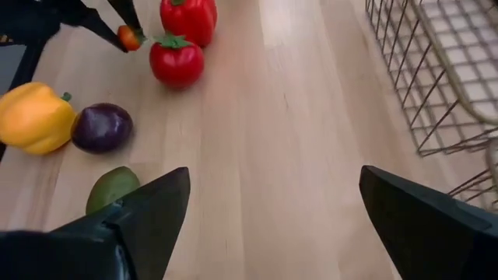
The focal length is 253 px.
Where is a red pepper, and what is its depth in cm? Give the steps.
Pixel: (189, 16)
Edges: (161, 24), (215, 24)
Size in the image = 215 - 161 = 54 px
True size: about 7.5 cm
Depth = focal length * true size / size in the image = 253 * 7.5 / 54 = 35.1 cm
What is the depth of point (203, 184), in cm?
30.0
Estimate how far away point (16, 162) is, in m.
0.34
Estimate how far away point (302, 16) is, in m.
0.40
